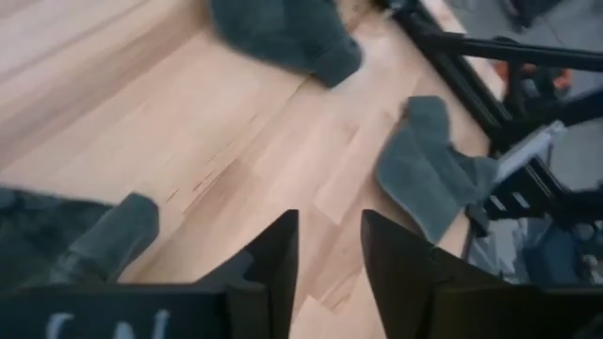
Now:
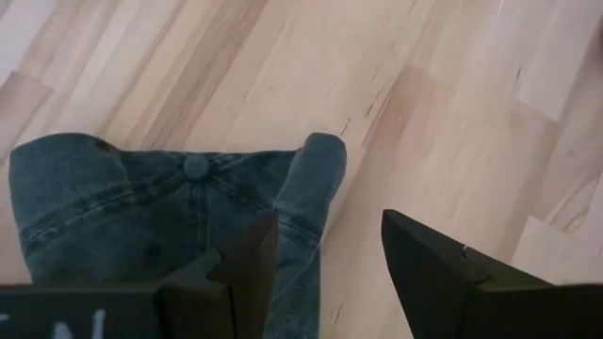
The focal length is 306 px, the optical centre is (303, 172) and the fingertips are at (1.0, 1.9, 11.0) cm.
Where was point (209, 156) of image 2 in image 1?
[20, 192]
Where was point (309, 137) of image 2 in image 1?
[128, 195]
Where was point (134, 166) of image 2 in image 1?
out of view
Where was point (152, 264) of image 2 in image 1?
out of view
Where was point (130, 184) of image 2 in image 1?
out of view
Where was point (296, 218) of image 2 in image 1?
[84, 262]
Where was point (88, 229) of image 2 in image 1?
out of view
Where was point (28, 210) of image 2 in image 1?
out of view
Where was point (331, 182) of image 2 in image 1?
[135, 236]
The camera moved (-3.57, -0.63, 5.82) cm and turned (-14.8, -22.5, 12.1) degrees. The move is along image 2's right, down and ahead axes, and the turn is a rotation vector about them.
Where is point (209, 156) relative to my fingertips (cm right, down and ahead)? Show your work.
In image 1: (20, 192)
Lens distortion: small, but the shift is too small to rely on once the turn is undone
Estimated depth ~ 20.2 cm
Right of the camera = (x - centre x) * depth / focal length = (209 - 303) * 20.2 / 306 = -6.2 cm
Down from the camera = (y - centre y) * depth / focal length = (156 - 172) * 20.2 / 306 = -1.1 cm
From the fingertips = (right, down, depth) - fingertips = (-6.2, -1.1, 20.2) - (1.0, 1.9, 11.0) = (-7.2, -3.0, 9.2) cm
If I closed now, would that point be between the fingertips? no
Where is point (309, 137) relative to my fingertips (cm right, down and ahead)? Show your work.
In image 1: (128, 195)
Lens distortion: small
With the camera's turn undone = (128, 195) rotated by (14.8, 22.5, -12.1) degrees = (263, 137)
Parallax in x = 263 - 309 = -46 px
Pixels from centre = 263 - 303 = -40 px
Depth = (focal length * move right - pixels from centre * move ahead) / parallax = (306 * (-3.57) - (-40) * 5.82) / (-46) = (-1092.42 - (-232.8)) / (-46) = -859.62 / (-46) = 18.7 cm
Right of the camera = (x - centre x) * depth / focal length = (309 - 303) * 18.7 / 306 = 0.4 cm
Down from the camera = (y - centre y) * depth / focal length = (137 - 172) * 18.7 / 306 = -2.1 cm
From the fingertips = (right, down, depth) - fingertips = (0.4, -2.1, 18.7) - (1.0, 1.9, 11.0) = (-0.6, -4.0, 7.7) cm
If I closed now, would that point be between the fingertips? no
